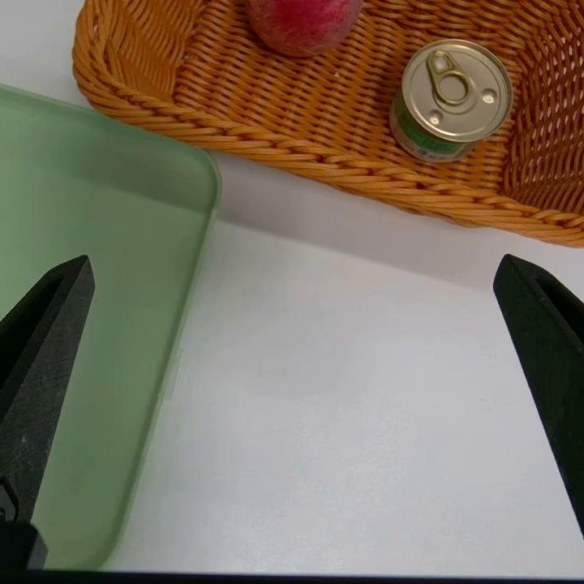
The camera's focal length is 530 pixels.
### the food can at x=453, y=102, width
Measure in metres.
0.063

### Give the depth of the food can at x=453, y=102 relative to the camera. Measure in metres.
0.308

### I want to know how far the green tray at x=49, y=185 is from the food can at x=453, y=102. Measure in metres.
0.249

